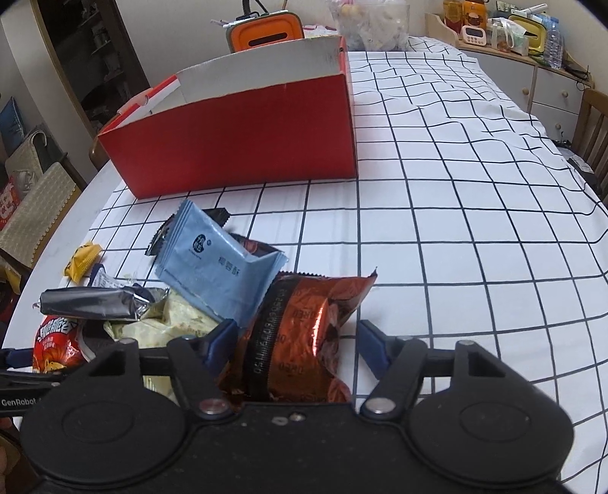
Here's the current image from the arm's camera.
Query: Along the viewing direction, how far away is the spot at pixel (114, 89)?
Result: Roughly 93 in.
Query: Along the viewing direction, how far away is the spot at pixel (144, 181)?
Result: Roughly 12 in.
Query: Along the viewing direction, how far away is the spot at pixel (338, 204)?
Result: Roughly 10 in.
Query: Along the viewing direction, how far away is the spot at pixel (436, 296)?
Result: Roughly 7 in.
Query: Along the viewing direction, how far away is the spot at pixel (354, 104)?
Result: Roughly 15 in.
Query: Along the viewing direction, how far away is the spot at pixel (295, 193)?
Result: Roughly 10 in.
